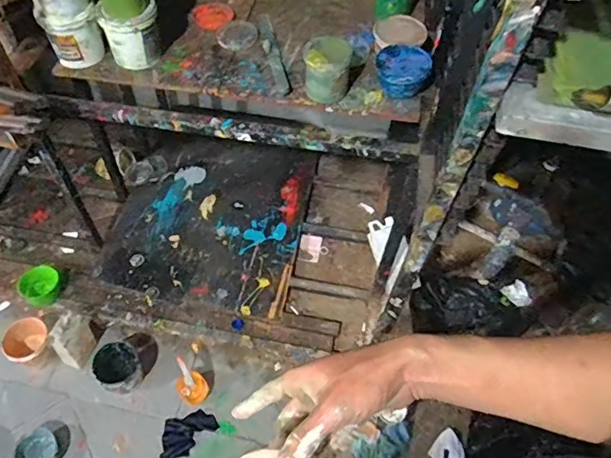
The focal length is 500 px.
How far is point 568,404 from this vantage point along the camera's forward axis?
0.392m

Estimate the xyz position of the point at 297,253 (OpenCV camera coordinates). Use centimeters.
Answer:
(-2.7, 7.8, 160.2)

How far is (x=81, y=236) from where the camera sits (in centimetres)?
160.0

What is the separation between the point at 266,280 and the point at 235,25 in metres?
0.744

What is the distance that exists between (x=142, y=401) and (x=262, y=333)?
0.396 meters

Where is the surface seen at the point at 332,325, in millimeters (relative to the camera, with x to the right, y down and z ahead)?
(77, 281, 1482)

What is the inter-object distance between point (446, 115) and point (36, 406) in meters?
1.357

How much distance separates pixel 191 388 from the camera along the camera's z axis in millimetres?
1381

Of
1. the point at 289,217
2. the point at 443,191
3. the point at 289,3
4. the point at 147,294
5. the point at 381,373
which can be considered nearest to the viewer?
the point at 381,373

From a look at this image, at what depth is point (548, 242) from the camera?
1506 millimetres

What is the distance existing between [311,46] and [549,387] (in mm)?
780

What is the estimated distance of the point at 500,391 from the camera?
403 millimetres

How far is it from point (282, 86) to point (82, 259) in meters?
0.925

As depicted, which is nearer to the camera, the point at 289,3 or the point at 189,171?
the point at 289,3

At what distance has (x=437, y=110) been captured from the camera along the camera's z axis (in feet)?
3.048

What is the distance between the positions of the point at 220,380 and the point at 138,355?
25.4 centimetres

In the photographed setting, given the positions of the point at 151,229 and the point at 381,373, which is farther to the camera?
the point at 151,229

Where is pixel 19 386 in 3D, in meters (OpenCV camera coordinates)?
(-0.847, 0.466, 1.431)

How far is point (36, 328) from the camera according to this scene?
144.1 cm

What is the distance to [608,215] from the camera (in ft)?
4.656

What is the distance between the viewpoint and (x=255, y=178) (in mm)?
1767

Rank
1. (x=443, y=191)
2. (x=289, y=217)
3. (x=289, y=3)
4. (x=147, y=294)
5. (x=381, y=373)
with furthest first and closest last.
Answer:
(x=289, y=217) > (x=147, y=294) > (x=289, y=3) > (x=443, y=191) > (x=381, y=373)

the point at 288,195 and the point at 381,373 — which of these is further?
the point at 288,195
